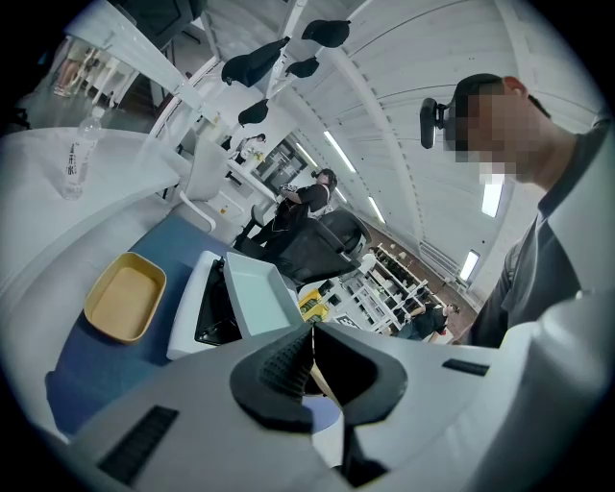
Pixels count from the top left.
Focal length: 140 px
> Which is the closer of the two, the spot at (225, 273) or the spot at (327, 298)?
the spot at (225, 273)
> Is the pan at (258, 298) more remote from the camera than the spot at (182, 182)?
no
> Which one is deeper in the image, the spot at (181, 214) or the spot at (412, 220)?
the spot at (412, 220)
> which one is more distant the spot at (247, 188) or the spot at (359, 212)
the spot at (359, 212)
